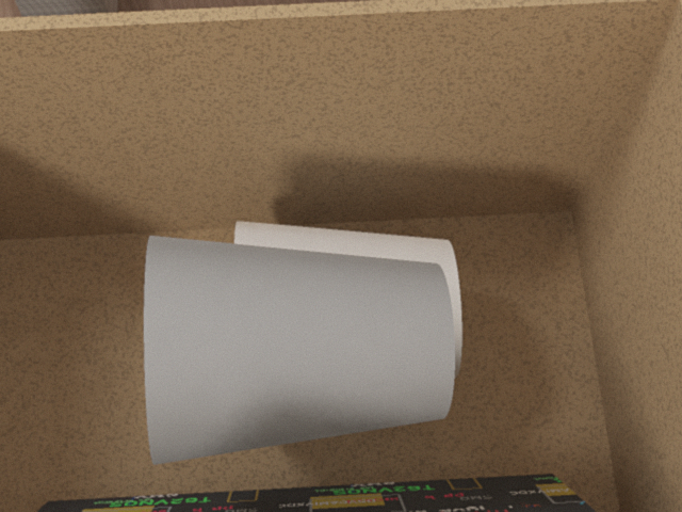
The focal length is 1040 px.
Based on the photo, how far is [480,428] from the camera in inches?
18.23

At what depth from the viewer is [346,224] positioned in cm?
50.1

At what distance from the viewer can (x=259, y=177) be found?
17.79 inches

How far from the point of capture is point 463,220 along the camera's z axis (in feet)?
1.648

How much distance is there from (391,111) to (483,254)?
0.115m

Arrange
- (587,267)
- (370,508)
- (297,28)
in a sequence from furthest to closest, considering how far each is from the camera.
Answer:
(587,267) → (370,508) → (297,28)

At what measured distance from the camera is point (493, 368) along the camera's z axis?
1.554 feet

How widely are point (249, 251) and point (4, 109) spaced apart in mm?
123

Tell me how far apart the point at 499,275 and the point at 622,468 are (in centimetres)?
10.5

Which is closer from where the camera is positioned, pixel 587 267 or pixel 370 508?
pixel 370 508

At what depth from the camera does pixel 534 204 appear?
0.495 m

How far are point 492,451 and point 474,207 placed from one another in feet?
0.377

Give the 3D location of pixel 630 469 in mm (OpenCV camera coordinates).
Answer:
(120, 88, 432)

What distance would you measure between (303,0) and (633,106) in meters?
0.216

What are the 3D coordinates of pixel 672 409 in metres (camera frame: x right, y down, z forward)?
(0.120, 0.055, 0.378)

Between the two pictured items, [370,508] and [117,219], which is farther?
[117,219]

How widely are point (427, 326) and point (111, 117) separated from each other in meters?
0.156

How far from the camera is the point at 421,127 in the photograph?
0.420 metres

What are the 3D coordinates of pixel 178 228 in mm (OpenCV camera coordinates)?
(-78, -13, 496)

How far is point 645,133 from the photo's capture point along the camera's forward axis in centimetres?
39.2

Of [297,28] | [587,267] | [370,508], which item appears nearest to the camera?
[297,28]

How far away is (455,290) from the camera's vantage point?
1.353ft
